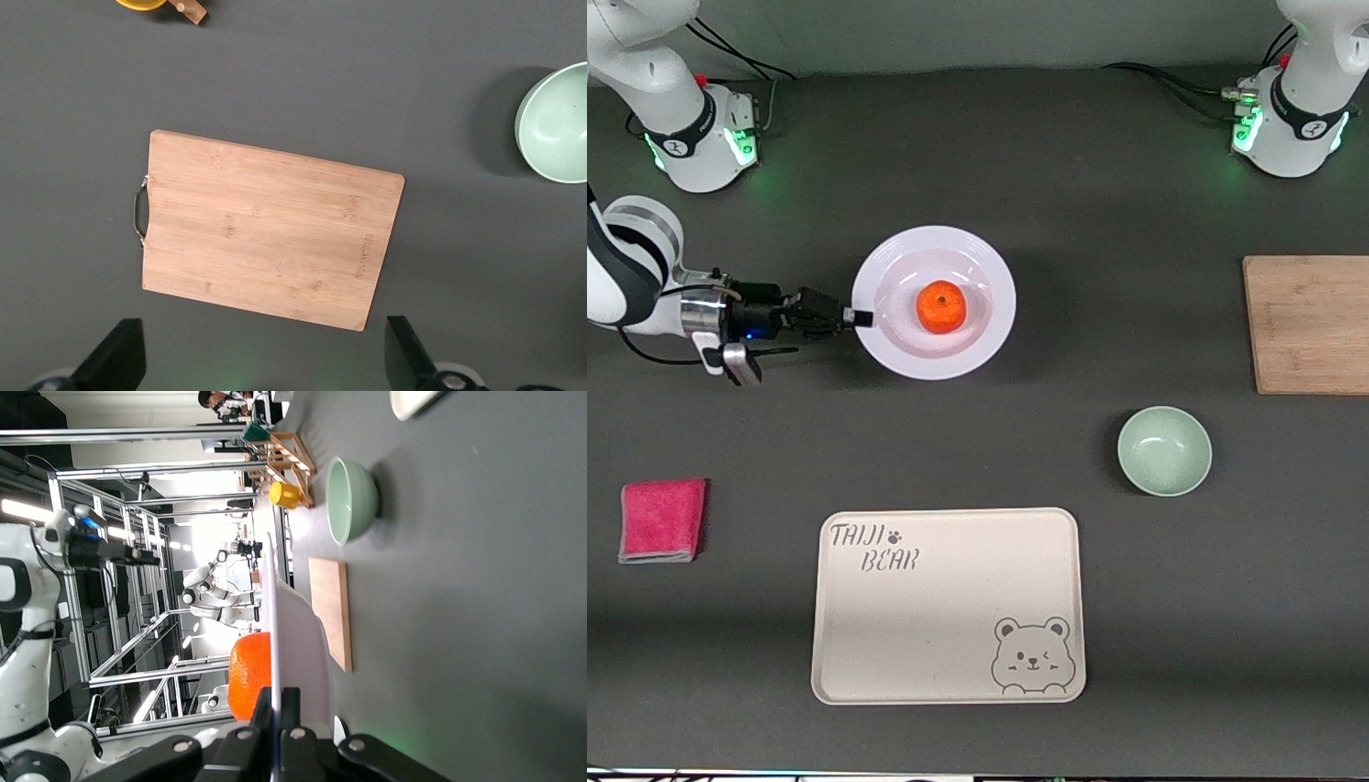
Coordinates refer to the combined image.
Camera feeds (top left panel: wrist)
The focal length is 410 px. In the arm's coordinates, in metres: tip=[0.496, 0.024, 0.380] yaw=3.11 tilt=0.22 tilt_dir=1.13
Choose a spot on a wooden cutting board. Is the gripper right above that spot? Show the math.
Wooden cutting board: pixel (268, 247)
Going straight down, the gripper lands at: (309, 150)
Offset right in the picture ≈ -0.058 m
Offset up in the picture ≈ -0.133 m
Picture right, in the arm's axes = (cos(yaw), sin(yaw)) = (cos(3.11), sin(3.11)) = (-1.000, 0.032)
Picture up, in the arm's axes = (-sin(yaw), cos(yaw)) = (-0.032, -1.000)
Move = offset right × picture right + offset up × picture up = -0.058 × (-1.000, 0.032) + (-0.133) × (-0.032, -1.000) = (0.062, 0.131) m
Goal = tip + move = (0.496, 0.024) + (0.062, 0.131) = (0.558, 0.155) m
Distance to move = √(0.062² + 0.131²) = 0.145 m
Lined up (within 0.02 m)? 0.145 ≥ 0.02, so no
